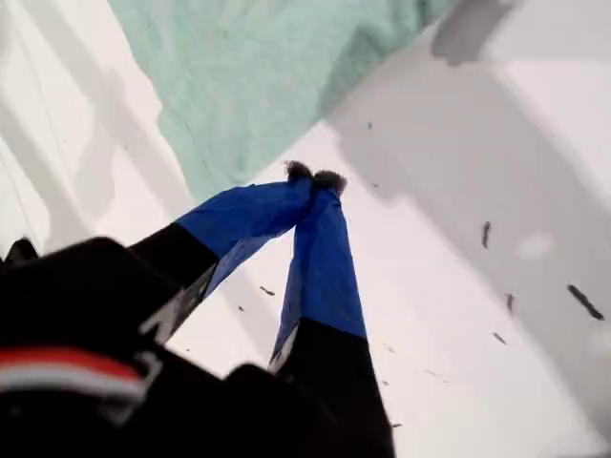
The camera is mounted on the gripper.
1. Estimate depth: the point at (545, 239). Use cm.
It's 19.4cm away.
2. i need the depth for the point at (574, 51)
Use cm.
Estimated at 16.8cm.
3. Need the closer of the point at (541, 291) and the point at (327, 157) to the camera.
Closer: the point at (541, 291)
